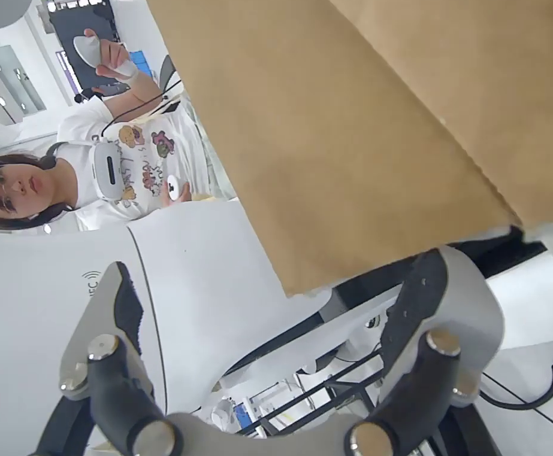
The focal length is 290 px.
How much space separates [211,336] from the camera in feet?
0.829

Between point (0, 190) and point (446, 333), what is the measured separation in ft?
3.143

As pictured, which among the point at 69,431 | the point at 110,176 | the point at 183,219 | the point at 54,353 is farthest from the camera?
the point at 110,176

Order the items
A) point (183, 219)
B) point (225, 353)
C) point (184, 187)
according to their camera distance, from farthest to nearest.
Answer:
point (184, 187) → point (183, 219) → point (225, 353)

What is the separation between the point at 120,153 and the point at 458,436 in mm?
949

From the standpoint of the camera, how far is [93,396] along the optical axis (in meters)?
0.065

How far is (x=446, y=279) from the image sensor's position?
8.2cm

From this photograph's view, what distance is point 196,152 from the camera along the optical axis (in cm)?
88.6

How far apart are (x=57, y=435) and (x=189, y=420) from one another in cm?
3.6

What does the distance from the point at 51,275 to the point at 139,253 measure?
70 mm

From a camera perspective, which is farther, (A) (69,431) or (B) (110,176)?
(B) (110,176)

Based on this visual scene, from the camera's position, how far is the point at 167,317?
243mm

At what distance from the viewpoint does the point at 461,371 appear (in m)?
0.075

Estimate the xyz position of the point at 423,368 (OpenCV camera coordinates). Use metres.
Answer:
(0.036, 0.035, 0.067)

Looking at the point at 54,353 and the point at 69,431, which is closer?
the point at 69,431

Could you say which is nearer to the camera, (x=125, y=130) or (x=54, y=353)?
(x=54, y=353)

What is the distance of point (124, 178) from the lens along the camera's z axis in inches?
32.23

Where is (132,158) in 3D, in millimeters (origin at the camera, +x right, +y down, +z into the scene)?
(-428, -204, 840)

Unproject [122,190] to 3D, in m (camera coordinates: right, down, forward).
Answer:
(-0.434, -0.104, 0.791)

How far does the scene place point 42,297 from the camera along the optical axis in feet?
0.706

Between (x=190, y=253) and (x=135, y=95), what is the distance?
85.4 cm

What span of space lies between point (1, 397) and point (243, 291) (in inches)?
7.83

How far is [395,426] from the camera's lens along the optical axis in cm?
5.8
